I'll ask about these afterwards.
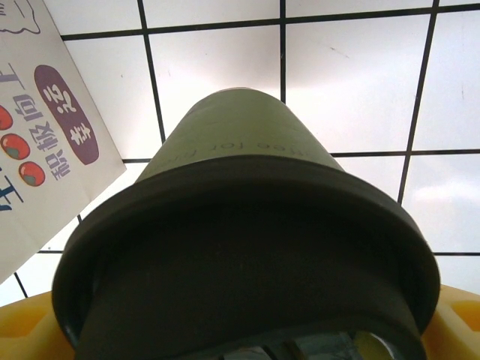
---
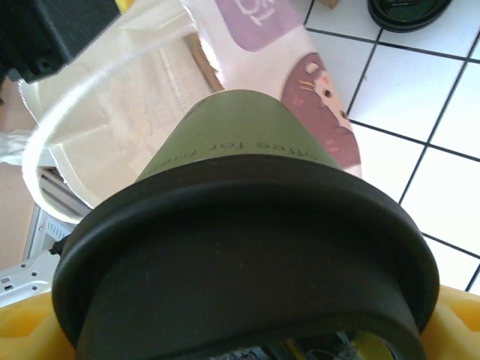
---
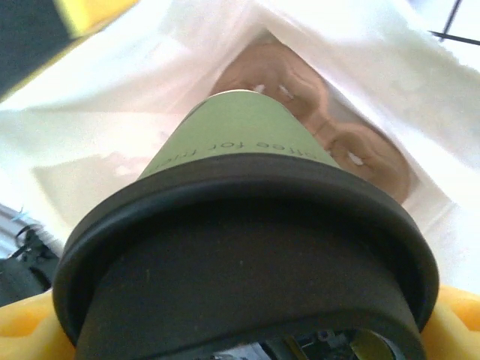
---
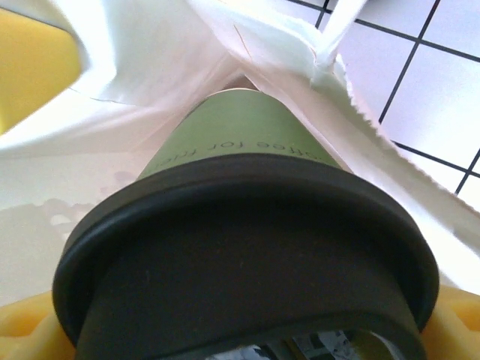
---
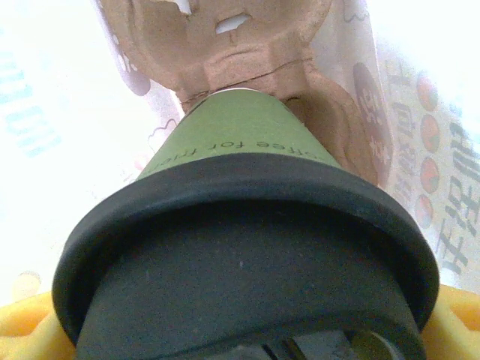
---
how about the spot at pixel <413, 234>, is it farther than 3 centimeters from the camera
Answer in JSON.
{"estimate": true}
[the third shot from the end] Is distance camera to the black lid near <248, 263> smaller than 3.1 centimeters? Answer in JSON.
{"estimate": false}
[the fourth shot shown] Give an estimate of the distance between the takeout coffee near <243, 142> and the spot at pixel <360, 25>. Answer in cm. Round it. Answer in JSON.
{"estimate_cm": 30}
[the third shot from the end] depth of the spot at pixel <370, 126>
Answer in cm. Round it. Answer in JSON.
{"estimate_cm": 33}
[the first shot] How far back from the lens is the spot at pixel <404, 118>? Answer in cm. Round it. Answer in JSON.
{"estimate_cm": 23}
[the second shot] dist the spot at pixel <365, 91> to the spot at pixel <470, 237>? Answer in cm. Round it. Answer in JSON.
{"estimate_cm": 21}
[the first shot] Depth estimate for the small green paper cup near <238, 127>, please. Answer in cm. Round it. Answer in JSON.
{"estimate_cm": 9}
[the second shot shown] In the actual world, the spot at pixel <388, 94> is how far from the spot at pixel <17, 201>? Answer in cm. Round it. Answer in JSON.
{"estimate_cm": 75}
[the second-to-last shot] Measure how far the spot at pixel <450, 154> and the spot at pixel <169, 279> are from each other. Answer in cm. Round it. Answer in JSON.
{"estimate_cm": 34}
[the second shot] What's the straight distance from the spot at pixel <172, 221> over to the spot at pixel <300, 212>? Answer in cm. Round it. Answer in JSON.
{"estimate_cm": 3}
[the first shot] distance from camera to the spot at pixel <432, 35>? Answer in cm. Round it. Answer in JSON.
{"estimate_cm": 20}
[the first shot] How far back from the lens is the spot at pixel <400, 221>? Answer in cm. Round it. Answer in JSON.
{"estimate_cm": 6}
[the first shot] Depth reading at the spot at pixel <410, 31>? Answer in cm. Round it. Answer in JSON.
{"estimate_cm": 20}
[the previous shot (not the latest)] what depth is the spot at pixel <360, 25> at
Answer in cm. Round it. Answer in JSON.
{"estimate_cm": 30}
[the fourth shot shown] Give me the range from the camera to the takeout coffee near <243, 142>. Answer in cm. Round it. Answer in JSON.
{"estimate_cm": 8}
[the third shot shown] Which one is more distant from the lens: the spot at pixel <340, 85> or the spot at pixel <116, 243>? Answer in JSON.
{"estimate": "spot at pixel <340, 85>"}
